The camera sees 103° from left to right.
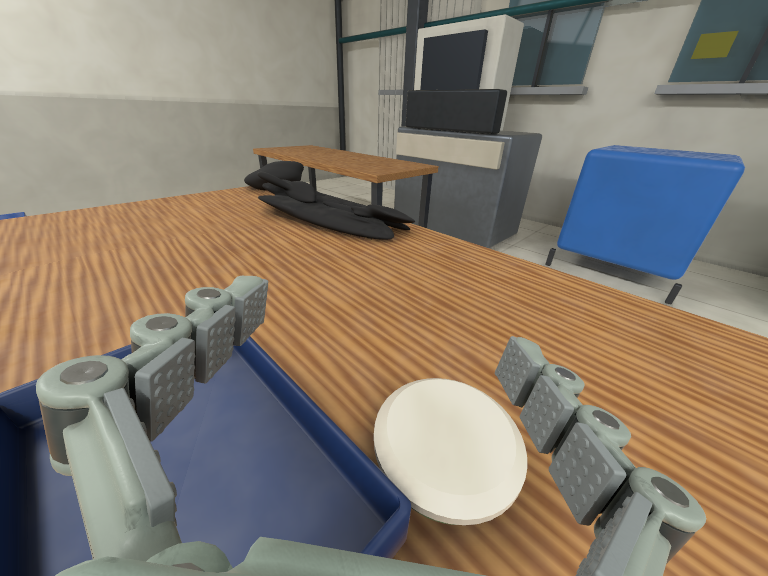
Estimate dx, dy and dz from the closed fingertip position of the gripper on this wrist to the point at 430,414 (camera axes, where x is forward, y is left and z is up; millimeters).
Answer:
(129, -40, -95)

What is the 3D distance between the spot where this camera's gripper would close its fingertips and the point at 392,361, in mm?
277

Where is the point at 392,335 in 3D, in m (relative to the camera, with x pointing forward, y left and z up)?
(0.461, -0.013, -0.071)

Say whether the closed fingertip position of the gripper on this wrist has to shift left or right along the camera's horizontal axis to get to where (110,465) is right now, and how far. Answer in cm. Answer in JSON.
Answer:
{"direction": "left", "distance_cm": 5.0}

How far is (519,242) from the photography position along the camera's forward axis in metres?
3.028

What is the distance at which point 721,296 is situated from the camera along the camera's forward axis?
221.7 centimetres

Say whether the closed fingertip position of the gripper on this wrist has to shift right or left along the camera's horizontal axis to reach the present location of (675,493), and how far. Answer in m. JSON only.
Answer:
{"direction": "right", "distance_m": 0.072}

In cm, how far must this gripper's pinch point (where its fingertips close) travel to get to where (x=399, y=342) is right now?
30.6

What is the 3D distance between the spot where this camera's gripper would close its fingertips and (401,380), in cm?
25.6

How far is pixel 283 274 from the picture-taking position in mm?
617

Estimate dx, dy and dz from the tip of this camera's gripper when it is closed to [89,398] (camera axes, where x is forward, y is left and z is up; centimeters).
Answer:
(-8.4, 6.3, -0.4)

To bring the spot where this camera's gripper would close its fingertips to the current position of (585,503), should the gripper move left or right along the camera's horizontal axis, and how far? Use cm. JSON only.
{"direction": "right", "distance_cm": 5.6}

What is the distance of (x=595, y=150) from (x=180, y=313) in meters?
2.615

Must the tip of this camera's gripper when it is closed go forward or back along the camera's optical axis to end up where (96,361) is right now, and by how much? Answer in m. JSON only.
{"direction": "back", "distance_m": 0.076}

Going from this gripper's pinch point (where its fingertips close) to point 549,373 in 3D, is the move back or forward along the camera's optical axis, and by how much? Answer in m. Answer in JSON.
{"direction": "back", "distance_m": 0.027}

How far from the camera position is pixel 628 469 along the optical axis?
8.6 centimetres

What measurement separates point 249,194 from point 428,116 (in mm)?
2153

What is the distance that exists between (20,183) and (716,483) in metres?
4.817

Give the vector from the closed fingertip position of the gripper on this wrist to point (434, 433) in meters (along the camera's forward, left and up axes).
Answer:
(0.113, -0.041, -0.104)

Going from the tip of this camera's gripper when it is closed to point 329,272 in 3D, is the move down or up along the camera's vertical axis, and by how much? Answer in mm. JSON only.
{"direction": "up", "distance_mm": 51}
